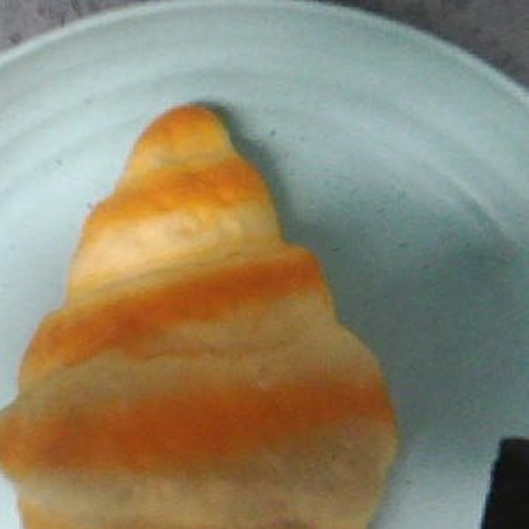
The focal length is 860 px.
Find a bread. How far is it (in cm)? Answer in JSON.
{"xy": [194, 436], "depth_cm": 15.9}
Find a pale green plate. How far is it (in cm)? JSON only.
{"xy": [501, 206], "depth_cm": 20.7}
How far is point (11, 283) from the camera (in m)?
0.21
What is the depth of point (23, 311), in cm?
20.7
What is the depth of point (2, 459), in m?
0.17
